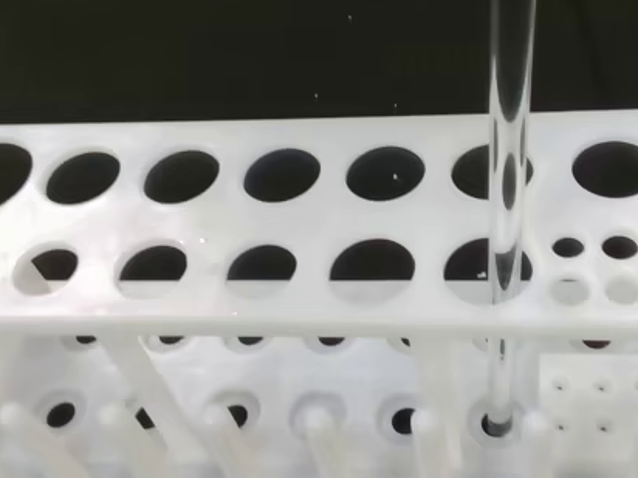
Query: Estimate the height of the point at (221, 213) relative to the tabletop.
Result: ~8.8 centimeters
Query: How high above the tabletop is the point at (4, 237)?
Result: ~8.8 centimeters
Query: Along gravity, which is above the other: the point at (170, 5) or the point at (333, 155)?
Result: the point at (333, 155)
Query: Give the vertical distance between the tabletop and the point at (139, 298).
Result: ~8.9 centimeters
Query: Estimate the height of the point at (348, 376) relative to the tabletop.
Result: ~0.0 centimeters
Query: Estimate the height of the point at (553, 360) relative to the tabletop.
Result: ~1.7 centimeters
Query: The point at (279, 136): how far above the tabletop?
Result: ~8.7 centimeters
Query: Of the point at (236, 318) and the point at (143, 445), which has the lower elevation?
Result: the point at (143, 445)
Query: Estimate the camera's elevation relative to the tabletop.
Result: ~27.8 centimeters
